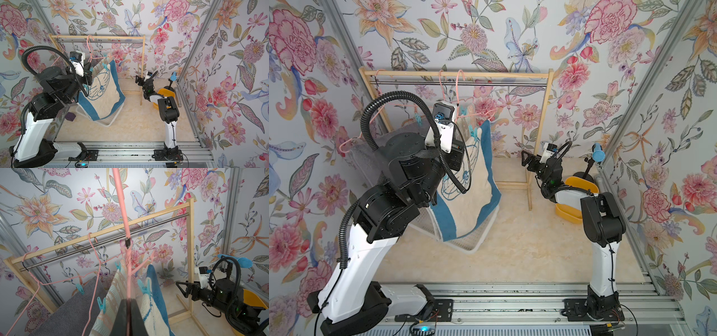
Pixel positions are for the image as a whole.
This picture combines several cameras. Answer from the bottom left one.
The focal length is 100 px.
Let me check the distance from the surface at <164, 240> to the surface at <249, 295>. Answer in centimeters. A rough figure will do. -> around 53cm
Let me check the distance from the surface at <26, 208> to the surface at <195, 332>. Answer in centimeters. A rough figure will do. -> around 99cm
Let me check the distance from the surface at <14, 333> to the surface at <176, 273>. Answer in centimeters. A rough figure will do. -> around 90cm
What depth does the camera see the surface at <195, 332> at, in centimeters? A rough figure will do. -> around 55cm
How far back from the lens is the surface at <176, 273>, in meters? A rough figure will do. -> around 0.80m
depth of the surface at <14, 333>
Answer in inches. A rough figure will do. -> around 15in
